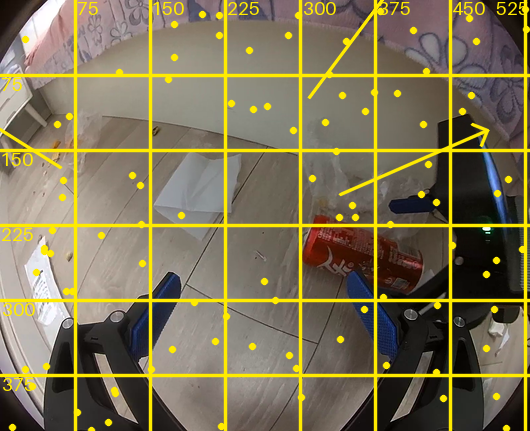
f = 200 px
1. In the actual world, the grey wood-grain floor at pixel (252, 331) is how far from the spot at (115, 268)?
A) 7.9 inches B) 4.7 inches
A)
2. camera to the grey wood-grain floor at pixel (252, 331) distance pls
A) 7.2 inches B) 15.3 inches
A)
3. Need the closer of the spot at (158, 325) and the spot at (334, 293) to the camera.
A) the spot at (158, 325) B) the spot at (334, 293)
A)
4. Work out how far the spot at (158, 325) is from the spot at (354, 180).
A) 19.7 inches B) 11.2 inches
B)
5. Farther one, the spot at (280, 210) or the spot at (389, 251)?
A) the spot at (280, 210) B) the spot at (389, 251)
A)
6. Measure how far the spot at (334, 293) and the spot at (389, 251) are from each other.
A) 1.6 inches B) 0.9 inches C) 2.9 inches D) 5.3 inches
C)
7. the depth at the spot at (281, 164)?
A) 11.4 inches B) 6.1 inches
A)
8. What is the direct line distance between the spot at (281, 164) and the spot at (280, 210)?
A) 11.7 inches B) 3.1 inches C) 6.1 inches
B)
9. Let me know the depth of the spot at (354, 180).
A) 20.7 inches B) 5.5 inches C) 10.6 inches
C)
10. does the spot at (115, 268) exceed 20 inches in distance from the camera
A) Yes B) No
B)
